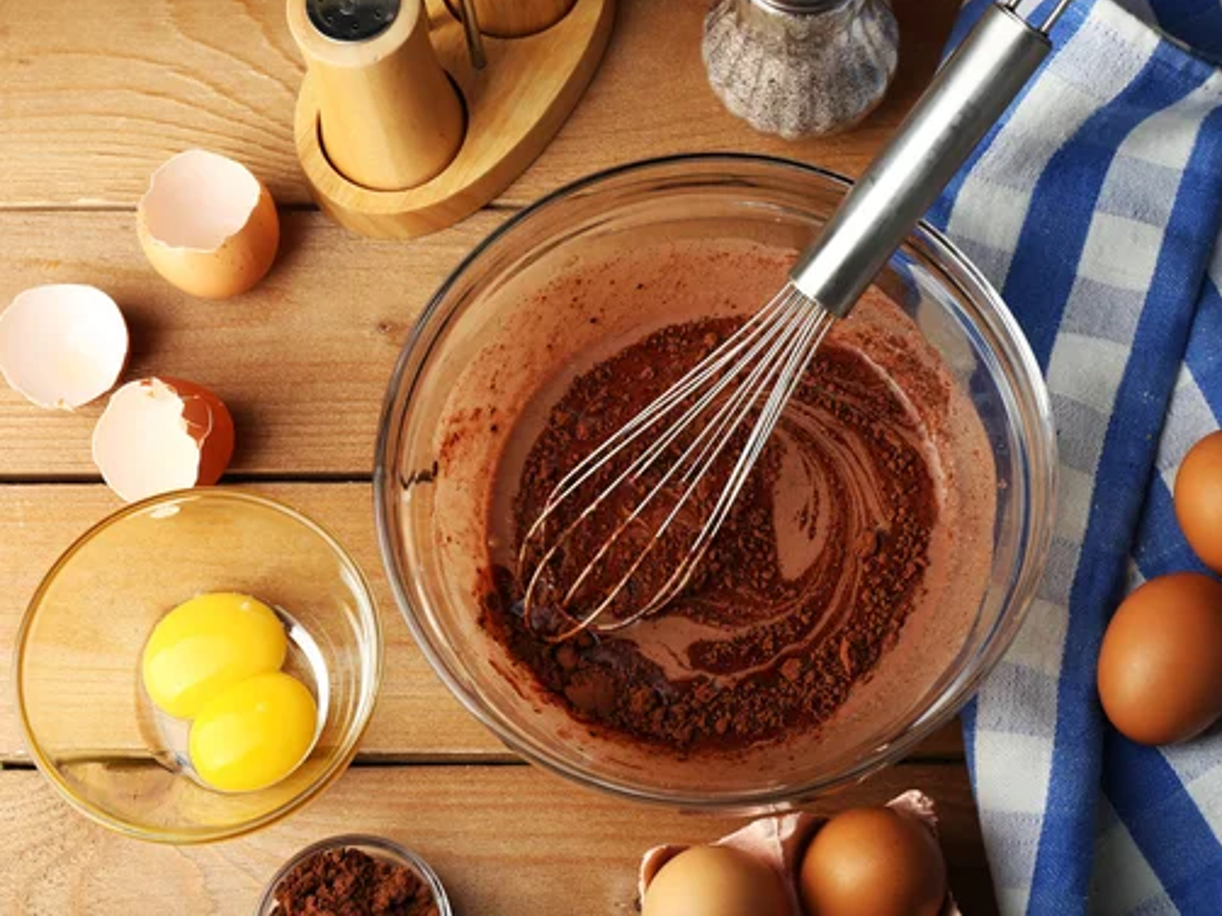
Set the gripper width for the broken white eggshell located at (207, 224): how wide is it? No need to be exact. 0.04 metres or so.
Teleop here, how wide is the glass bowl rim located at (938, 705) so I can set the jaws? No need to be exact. I'd put it at 0.21 metres.
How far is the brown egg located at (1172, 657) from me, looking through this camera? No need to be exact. It's about 0.75 metres away.
